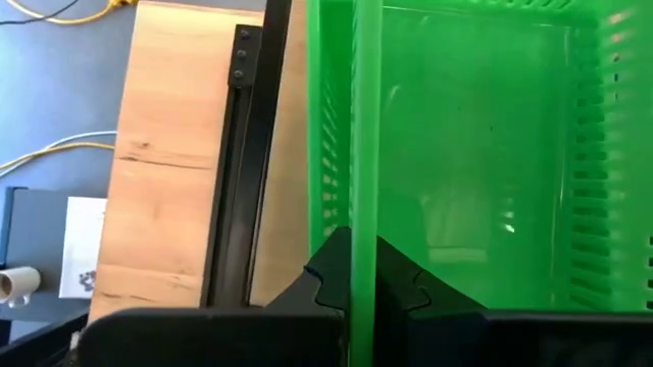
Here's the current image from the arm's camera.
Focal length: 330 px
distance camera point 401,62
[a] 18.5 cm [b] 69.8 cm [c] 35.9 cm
a
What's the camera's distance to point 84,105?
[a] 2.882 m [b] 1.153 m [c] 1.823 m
b
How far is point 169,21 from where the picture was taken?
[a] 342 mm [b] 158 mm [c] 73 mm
a
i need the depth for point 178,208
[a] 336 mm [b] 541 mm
a
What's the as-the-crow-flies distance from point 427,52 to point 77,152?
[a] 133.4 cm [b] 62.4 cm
a
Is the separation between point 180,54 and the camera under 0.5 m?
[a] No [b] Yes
b
